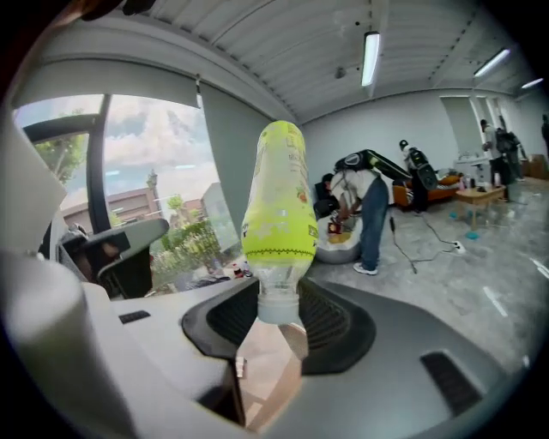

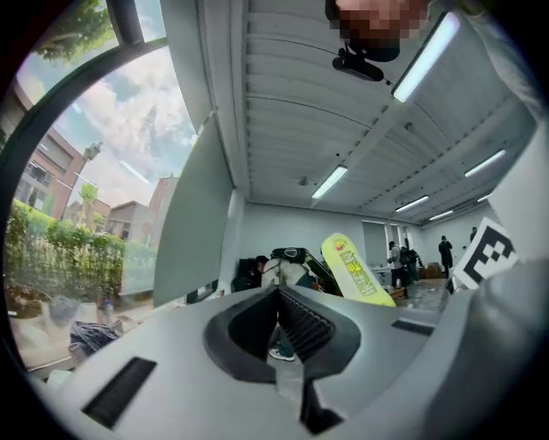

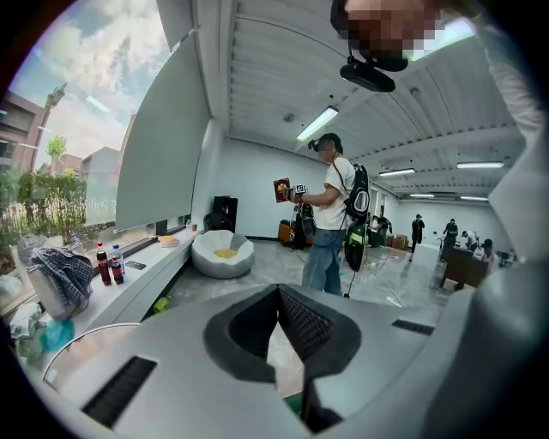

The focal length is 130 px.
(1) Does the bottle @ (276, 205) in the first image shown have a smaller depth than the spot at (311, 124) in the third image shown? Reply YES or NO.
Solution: YES
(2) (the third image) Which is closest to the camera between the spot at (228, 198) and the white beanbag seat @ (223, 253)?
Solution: white beanbag seat @ (223, 253)
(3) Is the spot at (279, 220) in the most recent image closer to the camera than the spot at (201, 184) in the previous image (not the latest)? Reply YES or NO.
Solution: NO
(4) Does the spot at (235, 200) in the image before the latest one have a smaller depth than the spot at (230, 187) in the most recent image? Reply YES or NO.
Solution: YES
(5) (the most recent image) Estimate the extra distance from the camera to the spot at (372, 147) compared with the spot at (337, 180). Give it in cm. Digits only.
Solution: 170.7
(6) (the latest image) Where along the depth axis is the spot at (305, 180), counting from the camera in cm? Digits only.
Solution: 371.6
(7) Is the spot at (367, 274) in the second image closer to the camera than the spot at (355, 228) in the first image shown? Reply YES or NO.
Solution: YES
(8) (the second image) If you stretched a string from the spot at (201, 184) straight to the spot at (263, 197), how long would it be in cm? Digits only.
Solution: 249.6
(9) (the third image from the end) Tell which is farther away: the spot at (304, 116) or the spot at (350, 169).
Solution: spot at (304, 116)
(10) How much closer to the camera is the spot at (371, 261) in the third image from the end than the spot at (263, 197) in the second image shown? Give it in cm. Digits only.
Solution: 259.6
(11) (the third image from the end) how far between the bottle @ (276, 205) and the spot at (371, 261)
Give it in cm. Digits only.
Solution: 142.5
